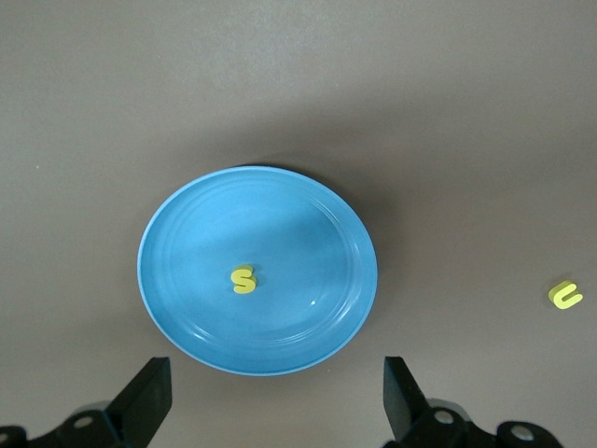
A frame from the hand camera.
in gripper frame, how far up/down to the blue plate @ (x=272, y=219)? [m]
0.057m up

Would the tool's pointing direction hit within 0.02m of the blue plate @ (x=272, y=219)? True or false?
false

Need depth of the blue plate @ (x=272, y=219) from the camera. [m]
0.297m

